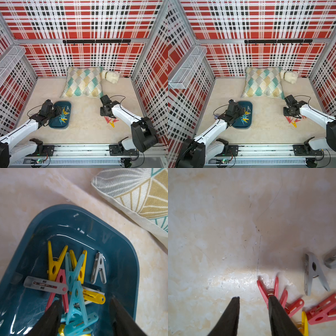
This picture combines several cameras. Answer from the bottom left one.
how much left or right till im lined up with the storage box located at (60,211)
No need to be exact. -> It comes to 1 inch to the left.
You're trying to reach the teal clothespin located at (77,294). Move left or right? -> It's left for the teal clothespin located at (77,294).
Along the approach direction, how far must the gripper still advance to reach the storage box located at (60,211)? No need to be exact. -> 2 inches or so.
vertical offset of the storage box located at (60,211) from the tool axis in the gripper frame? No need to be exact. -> Roughly 3 inches up.
